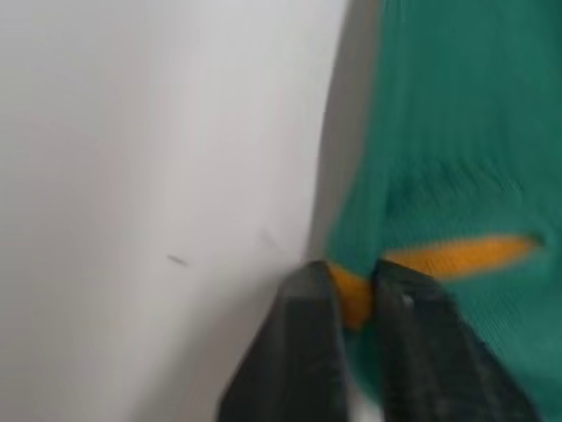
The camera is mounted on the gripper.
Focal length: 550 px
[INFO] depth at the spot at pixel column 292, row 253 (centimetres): 11
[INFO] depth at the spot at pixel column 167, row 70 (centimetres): 11
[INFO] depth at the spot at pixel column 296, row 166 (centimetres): 12
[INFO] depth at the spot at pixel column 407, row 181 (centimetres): 11
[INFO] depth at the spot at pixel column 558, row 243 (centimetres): 12
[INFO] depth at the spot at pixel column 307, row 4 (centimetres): 13
